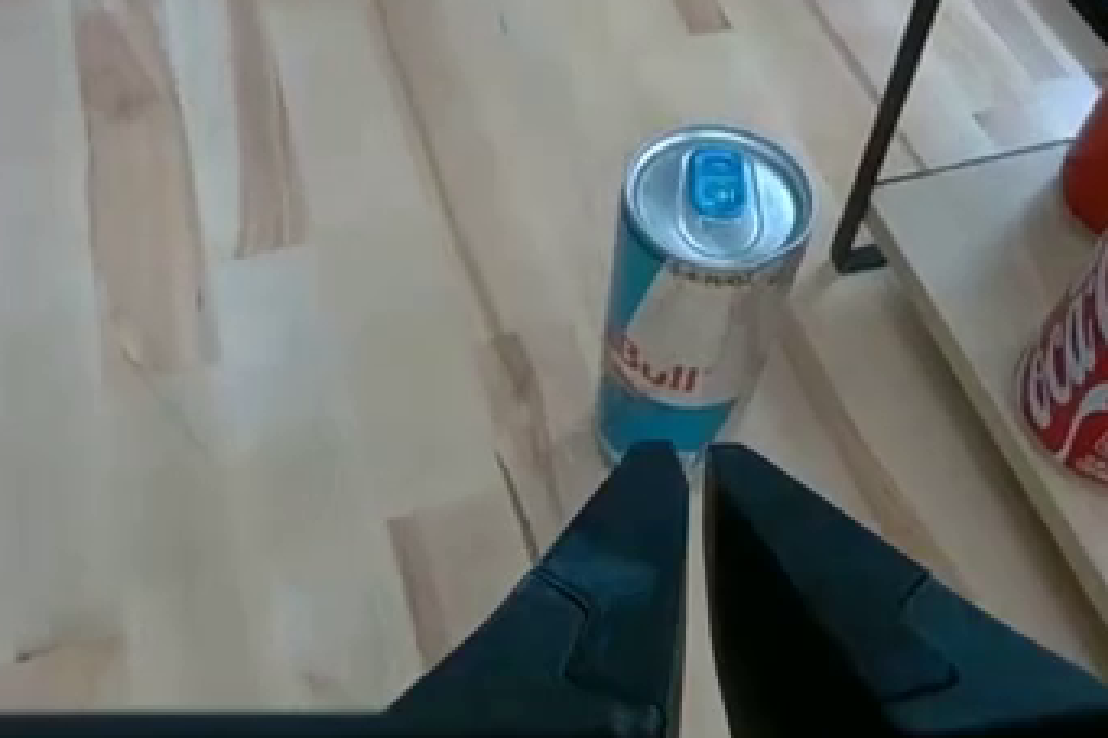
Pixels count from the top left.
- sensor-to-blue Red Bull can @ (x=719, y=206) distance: 11.1 in
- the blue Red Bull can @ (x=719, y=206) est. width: 1.9 in
